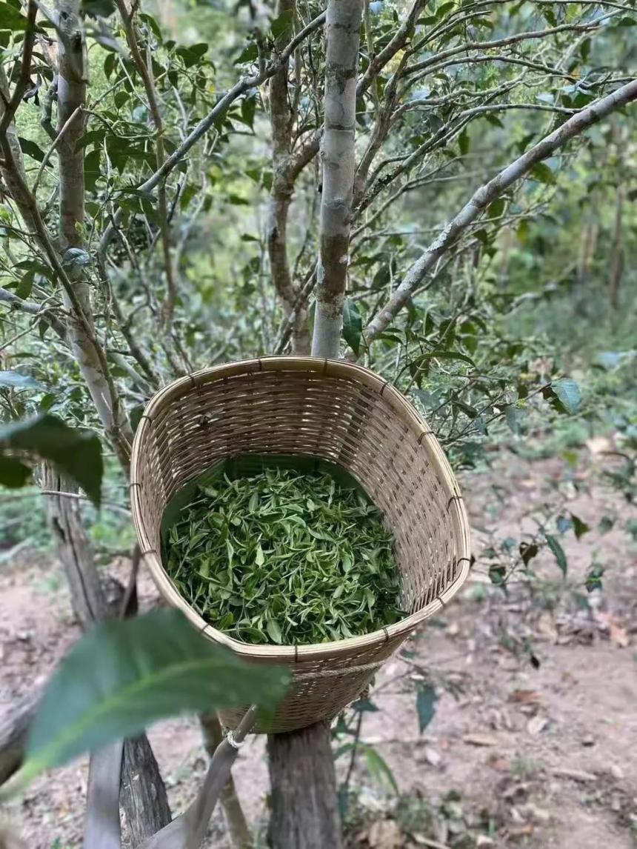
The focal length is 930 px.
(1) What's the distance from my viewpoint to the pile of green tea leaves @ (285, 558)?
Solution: About 92.6 centimetres.
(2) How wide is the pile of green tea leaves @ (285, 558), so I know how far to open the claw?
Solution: Somewhere near 23.2 centimetres.
